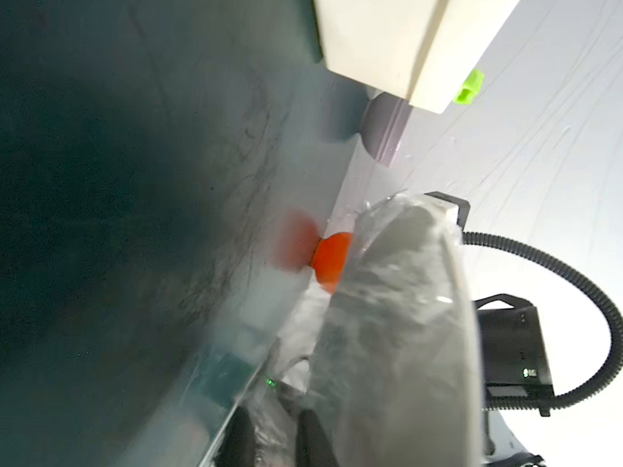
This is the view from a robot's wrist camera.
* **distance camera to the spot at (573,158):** 65.8 centimeters
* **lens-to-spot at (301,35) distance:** 17.4 centimeters
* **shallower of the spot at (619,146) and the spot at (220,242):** The spot at (220,242)
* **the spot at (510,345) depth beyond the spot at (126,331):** 20.3 centimeters
